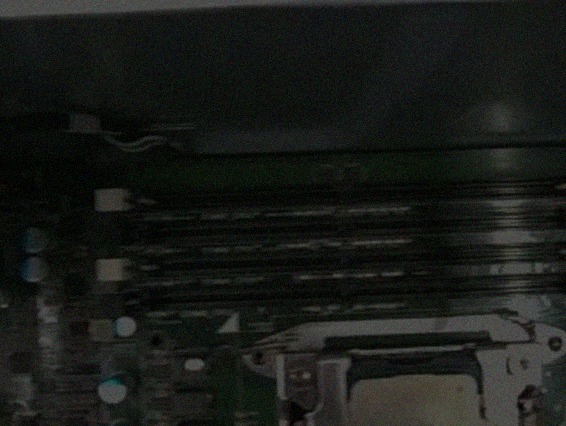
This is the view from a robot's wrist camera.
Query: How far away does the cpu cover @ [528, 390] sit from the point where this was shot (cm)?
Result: 20.1cm
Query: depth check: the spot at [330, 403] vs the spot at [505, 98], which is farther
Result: the spot at [330, 403]
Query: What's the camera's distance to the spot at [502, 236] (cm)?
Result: 20.7cm
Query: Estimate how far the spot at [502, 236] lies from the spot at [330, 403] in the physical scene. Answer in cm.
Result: 7.5cm
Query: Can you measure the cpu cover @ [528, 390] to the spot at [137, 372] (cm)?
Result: 12.2cm
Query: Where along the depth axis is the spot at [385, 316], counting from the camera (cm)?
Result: 20.5cm
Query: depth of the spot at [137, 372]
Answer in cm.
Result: 20.3cm
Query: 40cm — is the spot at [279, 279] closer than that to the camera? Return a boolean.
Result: true
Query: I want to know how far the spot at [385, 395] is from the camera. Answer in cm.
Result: 19.7cm
